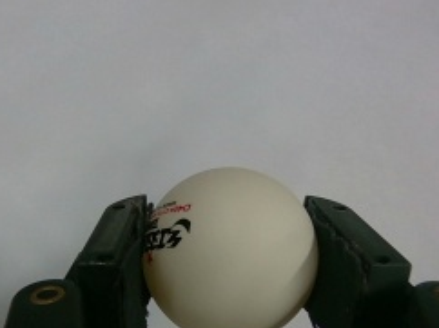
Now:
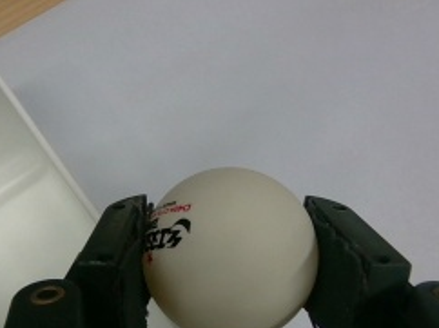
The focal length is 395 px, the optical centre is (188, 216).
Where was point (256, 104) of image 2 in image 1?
[111, 125]
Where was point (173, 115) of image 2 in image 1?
[20, 146]
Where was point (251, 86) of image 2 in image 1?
[104, 106]
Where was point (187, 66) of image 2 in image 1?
[34, 90]
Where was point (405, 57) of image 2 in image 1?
[258, 63]
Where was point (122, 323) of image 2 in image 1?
on the gripper
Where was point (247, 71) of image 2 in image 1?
[99, 91]
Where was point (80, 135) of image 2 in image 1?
out of view
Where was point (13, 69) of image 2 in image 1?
out of view
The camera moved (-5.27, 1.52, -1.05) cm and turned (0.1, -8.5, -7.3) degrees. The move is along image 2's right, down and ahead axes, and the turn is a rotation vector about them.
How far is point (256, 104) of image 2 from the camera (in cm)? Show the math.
In image 1: (111, 125)
Lens distortion: small
Without the rotation = (111, 125) rotated by (-0.1, 8.5, 7.3) degrees = (182, 122)
Shift in x = 182 − 256 = -74 px
Pixels from centre = 182 − 188 = -6 px
Depth = (focal length × move right − pixels from centre × move ahead) ÷ shift = (395 × (-5.27) − (-6) × (-1.05)) ÷ (-74) = (-2081.65 − 6.3) ÷ (-74) = -2087.95 ÷ (-74) = 28.2 cm
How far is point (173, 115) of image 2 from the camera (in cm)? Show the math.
In image 1: (20, 146)
Lens distortion: small
Without the rotation = (20, 146) rotated by (-0.1, 8.5, 7.3) degrees = (95, 134)
Shift in x = 95 − 173 = -78 px
Pixels from centre = 95 − 188 = -93 px
Depth = (focal length × move right − pixels from centre × move ahead) ÷ shift = (395 × (-5.27) − (-93) × (-1.05)) ÷ (-78) = (-2081.65 − 97.65) ÷ (-78) = -2179.3 ÷ (-78) = 27.9 cm
